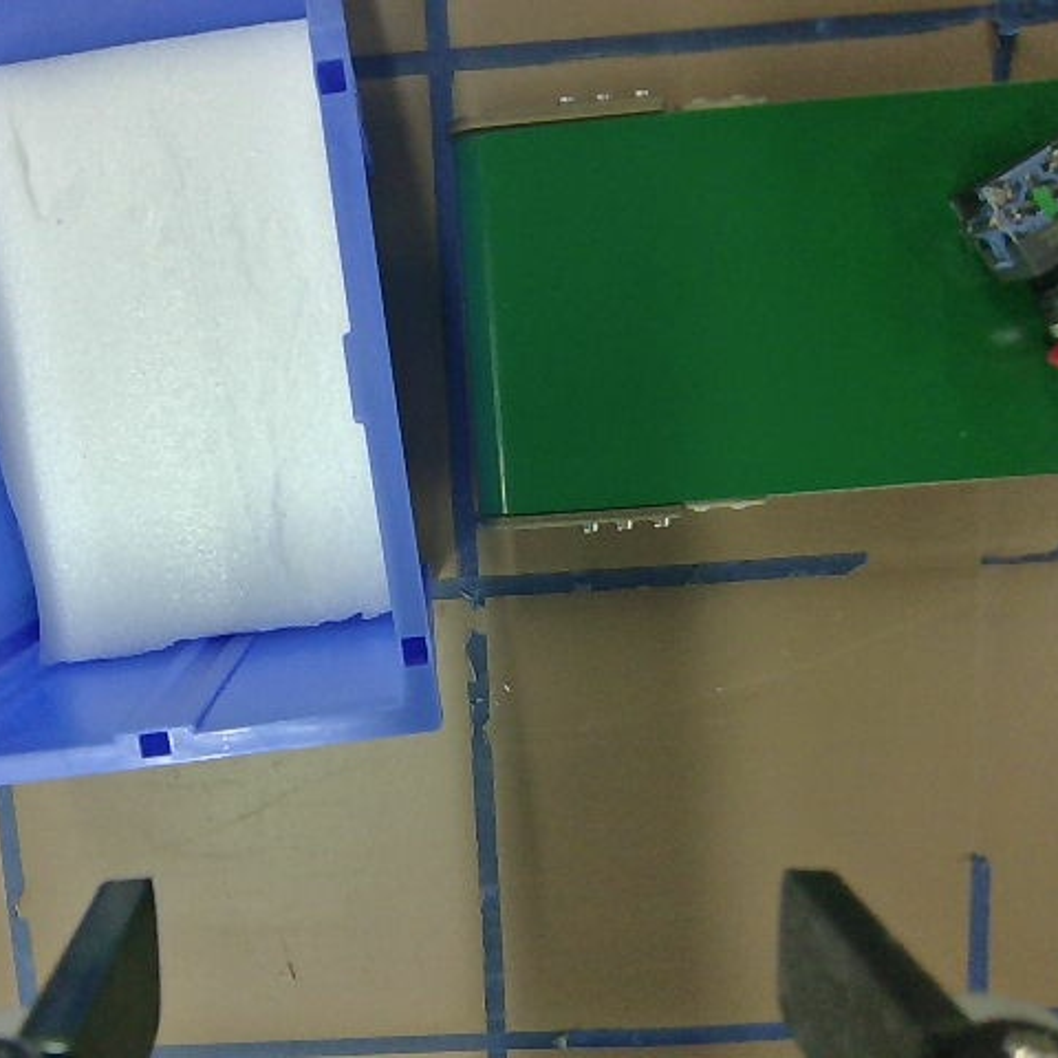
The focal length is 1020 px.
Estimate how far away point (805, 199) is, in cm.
38.8
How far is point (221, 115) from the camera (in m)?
0.43
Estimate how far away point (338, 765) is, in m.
0.50
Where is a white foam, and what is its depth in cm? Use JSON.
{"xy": [137, 192], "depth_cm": 43.5}
